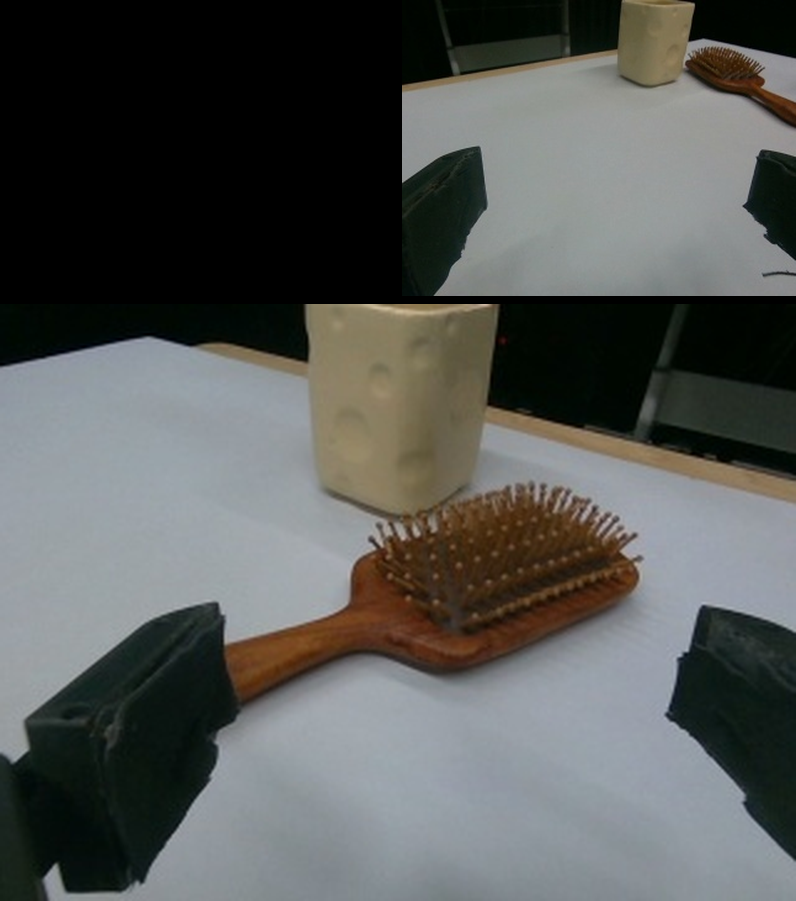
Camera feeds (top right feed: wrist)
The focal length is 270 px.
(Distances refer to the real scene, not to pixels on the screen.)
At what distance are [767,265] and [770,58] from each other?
54.2 centimetres

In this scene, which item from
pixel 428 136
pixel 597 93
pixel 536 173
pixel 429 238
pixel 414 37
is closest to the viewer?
pixel 429 238

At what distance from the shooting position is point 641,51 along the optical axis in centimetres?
37.7

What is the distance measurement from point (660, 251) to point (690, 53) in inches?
20.21

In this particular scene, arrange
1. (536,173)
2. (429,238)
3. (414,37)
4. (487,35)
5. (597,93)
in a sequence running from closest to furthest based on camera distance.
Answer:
(429,238) < (536,173) < (597,93) < (414,37) < (487,35)

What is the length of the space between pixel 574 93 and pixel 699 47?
403mm

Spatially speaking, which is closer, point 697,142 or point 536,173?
point 536,173

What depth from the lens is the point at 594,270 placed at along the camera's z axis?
158 millimetres

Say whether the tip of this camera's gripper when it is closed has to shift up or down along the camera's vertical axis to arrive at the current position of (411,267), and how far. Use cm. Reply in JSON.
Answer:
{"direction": "down", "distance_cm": 1.8}

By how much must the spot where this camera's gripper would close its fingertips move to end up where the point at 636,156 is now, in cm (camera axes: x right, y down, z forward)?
(2.9, 0.0, 14.3)

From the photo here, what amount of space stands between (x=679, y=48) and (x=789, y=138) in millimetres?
190

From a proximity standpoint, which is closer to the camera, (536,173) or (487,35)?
(536,173)

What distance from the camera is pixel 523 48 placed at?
1.76 m

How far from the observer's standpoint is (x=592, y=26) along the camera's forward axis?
6.777 ft

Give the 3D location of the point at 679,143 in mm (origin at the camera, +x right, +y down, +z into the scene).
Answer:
(83, -4, 277)

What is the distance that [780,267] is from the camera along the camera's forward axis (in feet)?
0.54

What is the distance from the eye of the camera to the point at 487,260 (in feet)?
0.53

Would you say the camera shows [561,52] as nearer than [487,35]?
No

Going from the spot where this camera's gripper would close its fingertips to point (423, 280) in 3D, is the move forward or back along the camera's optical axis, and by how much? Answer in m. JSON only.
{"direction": "back", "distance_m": 0.055}

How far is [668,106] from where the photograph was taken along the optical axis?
0.35m

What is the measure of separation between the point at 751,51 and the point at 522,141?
585 millimetres

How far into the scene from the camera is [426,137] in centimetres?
27.2

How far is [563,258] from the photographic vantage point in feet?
0.54

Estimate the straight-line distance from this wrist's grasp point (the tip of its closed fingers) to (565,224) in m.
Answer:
0.09

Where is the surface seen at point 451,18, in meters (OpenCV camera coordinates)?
(-0.834, -0.737, 1.482)

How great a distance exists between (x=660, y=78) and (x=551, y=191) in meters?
0.27

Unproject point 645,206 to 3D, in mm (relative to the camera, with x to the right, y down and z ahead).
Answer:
(35, 44, 202)
